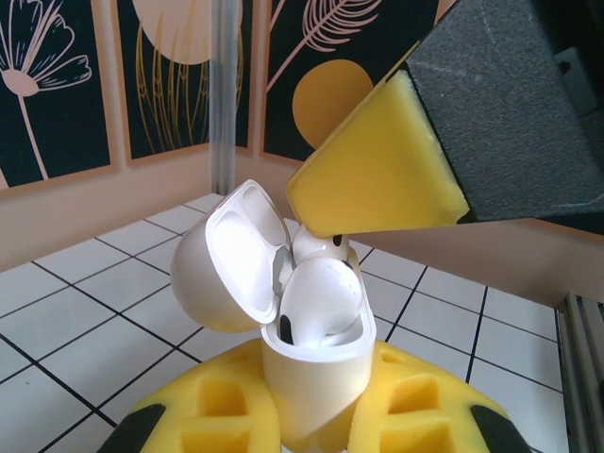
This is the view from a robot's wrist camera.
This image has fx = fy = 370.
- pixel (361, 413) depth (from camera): 6.1 centimetres
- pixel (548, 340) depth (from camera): 50.3 centimetres
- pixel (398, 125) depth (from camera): 7.5 centimetres
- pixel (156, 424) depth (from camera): 5.8 centimetres
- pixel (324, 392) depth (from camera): 6.2 centimetres
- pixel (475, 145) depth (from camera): 7.5 centimetres
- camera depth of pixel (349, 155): 8.3 centimetres
